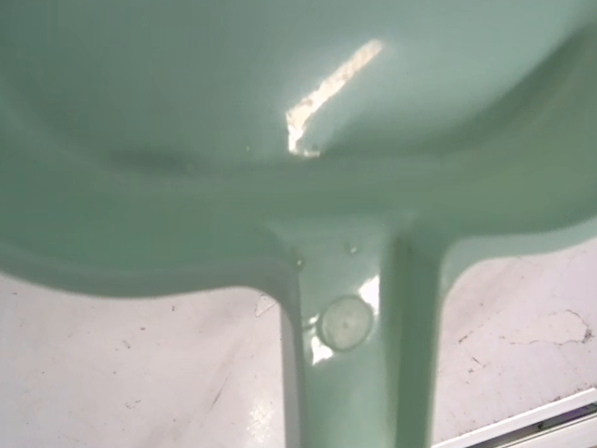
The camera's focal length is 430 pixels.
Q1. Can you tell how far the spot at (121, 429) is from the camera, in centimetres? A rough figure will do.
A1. 18cm.

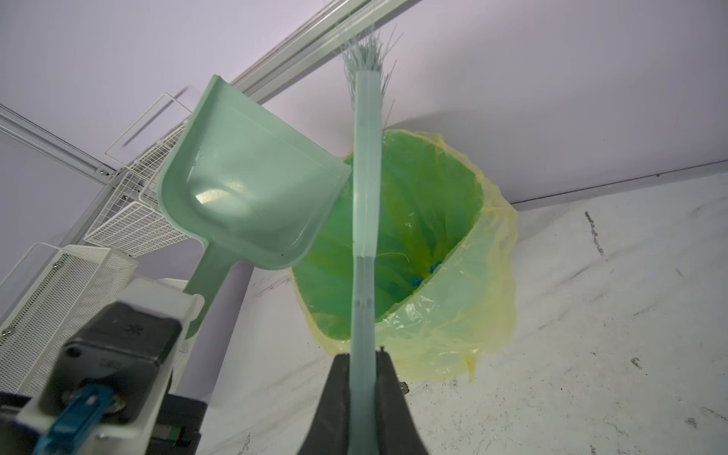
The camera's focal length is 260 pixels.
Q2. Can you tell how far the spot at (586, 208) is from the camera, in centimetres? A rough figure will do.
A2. 40cm.

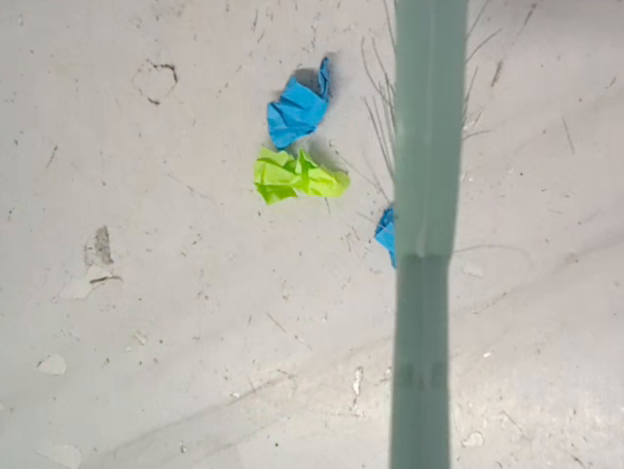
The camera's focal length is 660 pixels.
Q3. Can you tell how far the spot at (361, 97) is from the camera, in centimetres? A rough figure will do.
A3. 29cm.

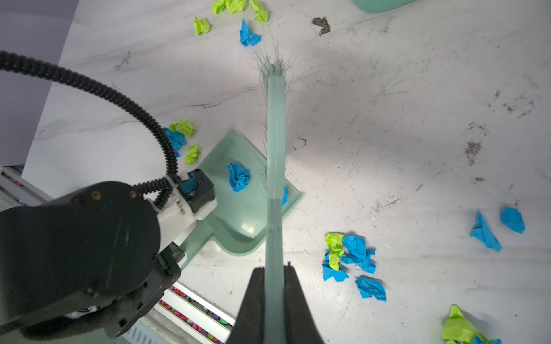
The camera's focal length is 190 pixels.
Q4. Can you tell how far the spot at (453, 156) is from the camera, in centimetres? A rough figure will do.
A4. 24cm.

